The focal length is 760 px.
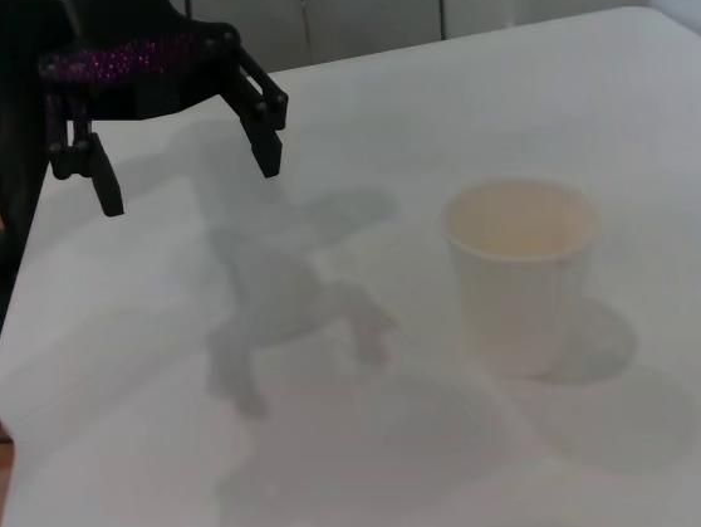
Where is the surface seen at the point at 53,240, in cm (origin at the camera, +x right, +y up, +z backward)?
(-21.5, 1.6, -55.3)

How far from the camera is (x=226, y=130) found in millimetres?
669

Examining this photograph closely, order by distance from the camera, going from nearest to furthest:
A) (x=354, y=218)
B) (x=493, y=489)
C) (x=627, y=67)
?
(x=493, y=489)
(x=354, y=218)
(x=627, y=67)

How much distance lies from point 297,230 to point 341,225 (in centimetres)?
3.1

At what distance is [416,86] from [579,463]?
1.427 ft

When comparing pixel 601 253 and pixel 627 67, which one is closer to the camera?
pixel 601 253

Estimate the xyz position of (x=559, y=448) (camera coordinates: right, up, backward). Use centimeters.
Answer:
(9.9, -8.7, -36.3)

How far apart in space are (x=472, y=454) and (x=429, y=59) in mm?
486

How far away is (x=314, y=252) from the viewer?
0.51m

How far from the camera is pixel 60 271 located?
20.51 inches

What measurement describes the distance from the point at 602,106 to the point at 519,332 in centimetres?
33.4

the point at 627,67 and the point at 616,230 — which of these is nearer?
the point at 616,230

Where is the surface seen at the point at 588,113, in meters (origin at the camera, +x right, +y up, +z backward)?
(0.196, 0.123, -0.628)

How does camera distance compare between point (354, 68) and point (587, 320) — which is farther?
point (354, 68)

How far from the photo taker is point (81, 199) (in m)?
0.60

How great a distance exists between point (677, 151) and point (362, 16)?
1.55 meters

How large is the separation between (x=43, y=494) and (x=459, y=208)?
24.8 cm

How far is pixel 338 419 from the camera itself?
1.281ft

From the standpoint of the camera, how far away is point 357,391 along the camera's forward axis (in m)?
0.41

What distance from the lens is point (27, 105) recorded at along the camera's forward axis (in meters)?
1.21

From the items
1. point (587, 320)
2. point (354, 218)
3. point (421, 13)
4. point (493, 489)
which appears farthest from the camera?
point (421, 13)

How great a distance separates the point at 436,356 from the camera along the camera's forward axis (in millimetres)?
420

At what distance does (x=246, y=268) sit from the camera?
0.50m
